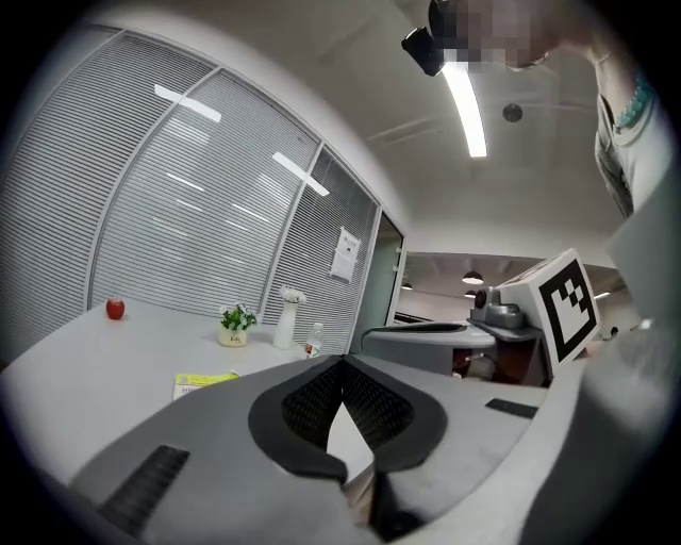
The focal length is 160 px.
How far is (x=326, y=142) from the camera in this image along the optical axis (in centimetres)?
130.6

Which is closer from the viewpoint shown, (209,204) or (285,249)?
(209,204)

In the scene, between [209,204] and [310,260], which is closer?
[209,204]

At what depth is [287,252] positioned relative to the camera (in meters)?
1.200

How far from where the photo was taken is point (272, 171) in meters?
1.030

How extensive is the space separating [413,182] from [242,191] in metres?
3.225

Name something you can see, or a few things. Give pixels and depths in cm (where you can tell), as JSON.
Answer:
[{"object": "book", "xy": [205, 380], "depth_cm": 30.3}, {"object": "apple", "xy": [116, 309]}, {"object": "table", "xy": [75, 372]}]

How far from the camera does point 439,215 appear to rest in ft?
8.397

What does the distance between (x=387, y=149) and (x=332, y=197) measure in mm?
1657

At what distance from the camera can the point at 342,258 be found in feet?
5.331

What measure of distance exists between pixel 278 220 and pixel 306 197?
0.349 metres

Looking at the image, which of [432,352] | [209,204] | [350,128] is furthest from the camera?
[350,128]

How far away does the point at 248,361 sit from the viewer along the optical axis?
0.510 metres

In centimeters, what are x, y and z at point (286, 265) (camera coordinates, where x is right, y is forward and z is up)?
(-42.0, 119.9, 6.6)

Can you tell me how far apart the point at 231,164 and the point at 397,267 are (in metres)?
2.612

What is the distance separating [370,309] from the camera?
246.5 cm

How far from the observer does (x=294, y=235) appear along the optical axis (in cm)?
122.5

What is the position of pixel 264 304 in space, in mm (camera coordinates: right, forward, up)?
(-546, 1067, -220)
